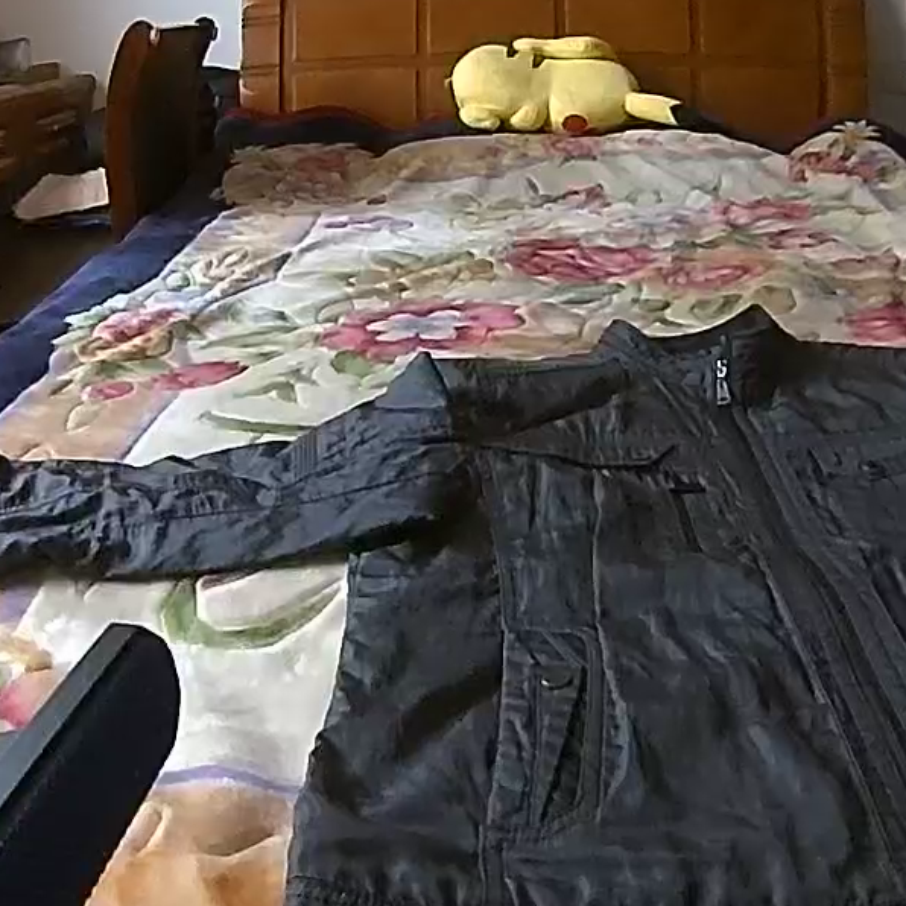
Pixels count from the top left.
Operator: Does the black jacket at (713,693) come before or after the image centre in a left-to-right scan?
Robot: after
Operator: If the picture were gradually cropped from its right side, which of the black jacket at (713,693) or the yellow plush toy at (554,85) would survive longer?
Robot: the yellow plush toy
